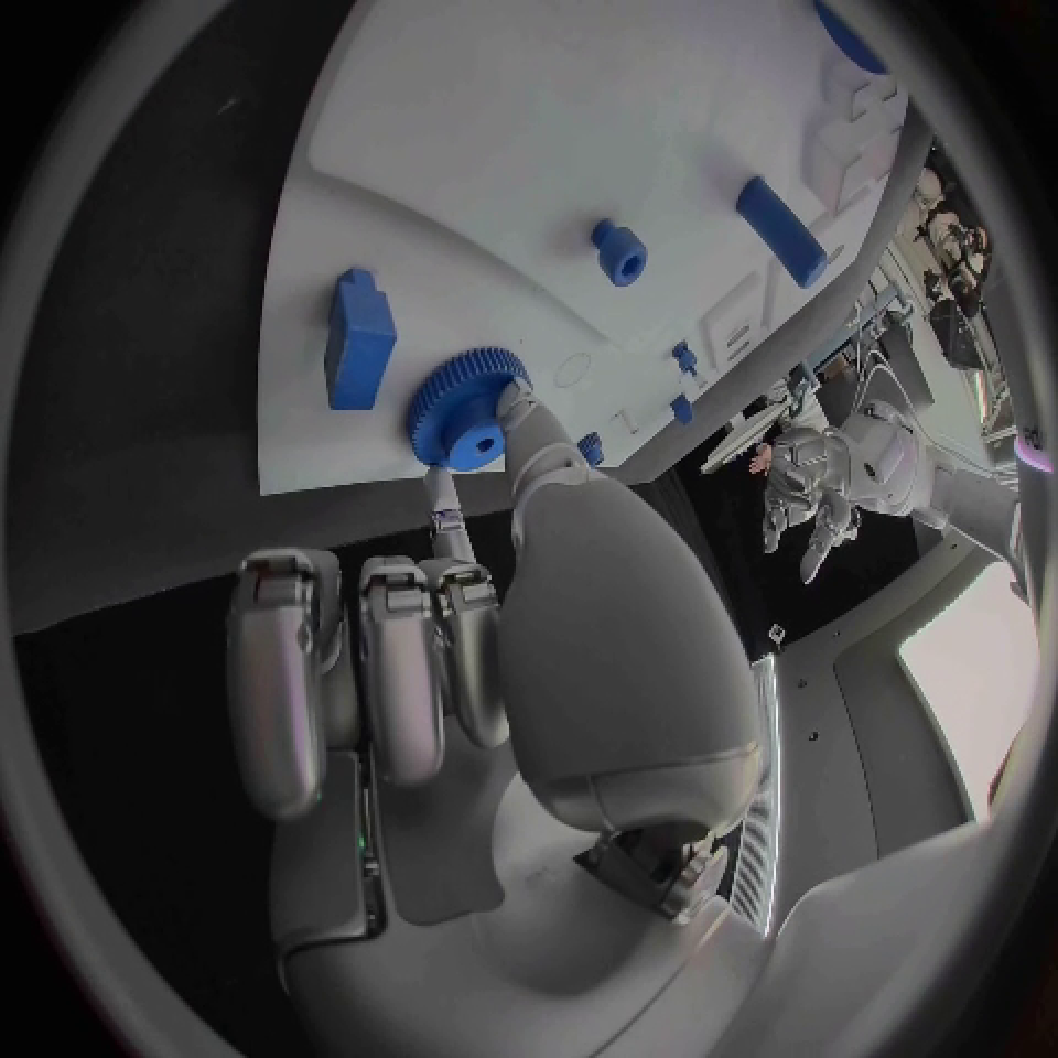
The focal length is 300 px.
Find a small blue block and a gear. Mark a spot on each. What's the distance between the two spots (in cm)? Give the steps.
Small blue block: at (360, 336), depth ~ 5.4 cm
Gear: at (463, 408), depth ~ 11.2 cm
Difference in the image plane ~ 1.3 cm
Depth difference = 11.2 - 5.4 = 5.8 cm
Distance = sqrt(difference in the image plane**2 + depth difference**2) = sqrt(1.3**2 + 5.8**2) = 5.9 cm
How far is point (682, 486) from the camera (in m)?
2.597
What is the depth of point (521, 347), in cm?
11.8
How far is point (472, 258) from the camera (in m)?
0.075
